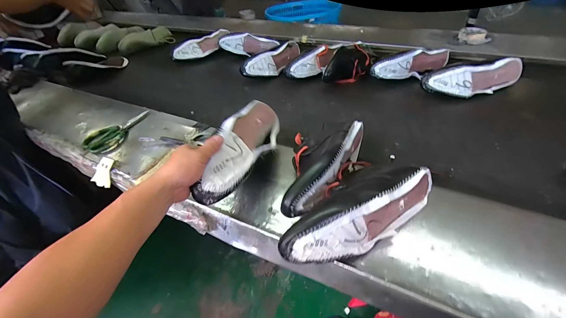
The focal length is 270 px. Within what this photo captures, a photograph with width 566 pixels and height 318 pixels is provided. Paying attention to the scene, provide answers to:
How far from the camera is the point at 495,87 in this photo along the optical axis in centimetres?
75.1

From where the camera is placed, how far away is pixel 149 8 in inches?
60.32

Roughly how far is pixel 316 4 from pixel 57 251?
7.380 ft

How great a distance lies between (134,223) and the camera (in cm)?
34.9

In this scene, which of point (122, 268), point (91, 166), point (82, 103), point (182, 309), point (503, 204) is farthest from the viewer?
point (182, 309)

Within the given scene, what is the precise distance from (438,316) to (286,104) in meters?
0.633

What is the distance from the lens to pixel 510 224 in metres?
0.434

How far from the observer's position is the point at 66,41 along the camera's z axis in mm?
1184

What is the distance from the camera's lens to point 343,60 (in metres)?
0.828

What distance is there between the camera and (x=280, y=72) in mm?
952

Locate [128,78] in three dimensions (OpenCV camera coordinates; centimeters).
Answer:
(-61.5, -32.2, 106.3)

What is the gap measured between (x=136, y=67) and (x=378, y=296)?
1.167 meters

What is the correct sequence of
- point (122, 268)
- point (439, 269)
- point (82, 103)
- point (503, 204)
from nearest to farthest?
point (122, 268)
point (439, 269)
point (503, 204)
point (82, 103)

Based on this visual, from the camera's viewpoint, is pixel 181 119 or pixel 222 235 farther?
pixel 181 119

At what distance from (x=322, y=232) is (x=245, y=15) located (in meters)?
2.109

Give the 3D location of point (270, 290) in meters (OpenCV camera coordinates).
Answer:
(-0.049, 0.504, 1.023)

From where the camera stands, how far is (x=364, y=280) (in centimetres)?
39.3

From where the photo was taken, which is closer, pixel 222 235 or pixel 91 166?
pixel 222 235

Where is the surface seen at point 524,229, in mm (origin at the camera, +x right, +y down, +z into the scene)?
(384, 112, 424)

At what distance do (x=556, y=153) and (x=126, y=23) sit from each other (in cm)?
181.9

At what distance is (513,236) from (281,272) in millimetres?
813

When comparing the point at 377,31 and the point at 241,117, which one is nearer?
the point at 241,117

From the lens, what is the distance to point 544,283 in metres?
0.363
